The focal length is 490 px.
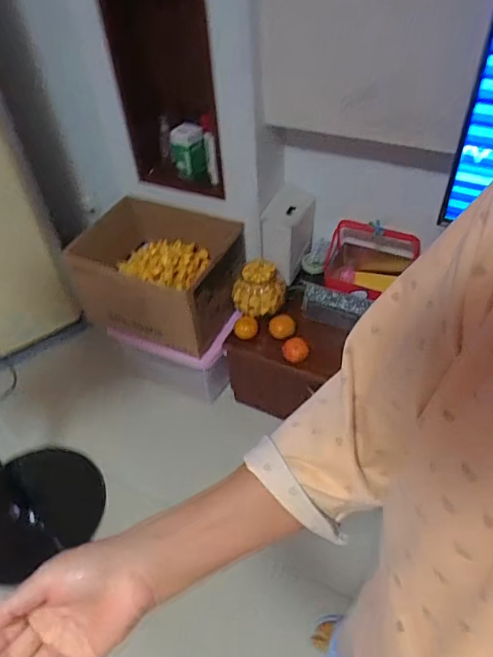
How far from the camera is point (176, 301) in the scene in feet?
4.399

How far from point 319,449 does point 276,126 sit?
106.6 cm

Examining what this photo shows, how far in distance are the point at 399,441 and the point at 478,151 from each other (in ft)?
2.787

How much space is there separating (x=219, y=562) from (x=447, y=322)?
235mm

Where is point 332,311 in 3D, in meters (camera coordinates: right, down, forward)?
(0.236, -0.047, 1.352)

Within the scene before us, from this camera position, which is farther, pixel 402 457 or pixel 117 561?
pixel 117 561

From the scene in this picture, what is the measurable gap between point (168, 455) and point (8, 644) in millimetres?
1247

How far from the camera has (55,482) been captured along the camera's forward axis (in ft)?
4.514

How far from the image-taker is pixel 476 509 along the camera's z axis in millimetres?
237

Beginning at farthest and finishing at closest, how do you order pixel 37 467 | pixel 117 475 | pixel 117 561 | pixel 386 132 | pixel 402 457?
pixel 117 475 > pixel 37 467 > pixel 386 132 > pixel 117 561 > pixel 402 457

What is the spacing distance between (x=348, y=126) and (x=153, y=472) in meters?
1.139

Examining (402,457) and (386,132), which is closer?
(402,457)

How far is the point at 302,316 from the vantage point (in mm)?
1361

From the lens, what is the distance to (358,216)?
1.659 metres

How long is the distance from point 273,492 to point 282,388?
41.53 inches

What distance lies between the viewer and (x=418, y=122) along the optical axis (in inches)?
43.54

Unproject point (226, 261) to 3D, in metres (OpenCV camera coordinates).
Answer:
(-0.056, -0.188, 1.381)

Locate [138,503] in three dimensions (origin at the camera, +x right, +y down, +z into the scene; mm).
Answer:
(-329, 533, 1492)

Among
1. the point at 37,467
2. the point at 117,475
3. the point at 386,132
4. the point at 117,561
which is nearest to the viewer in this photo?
the point at 117,561

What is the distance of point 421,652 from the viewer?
27.5 cm

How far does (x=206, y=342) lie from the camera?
145.1 cm

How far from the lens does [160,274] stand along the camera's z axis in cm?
138.7
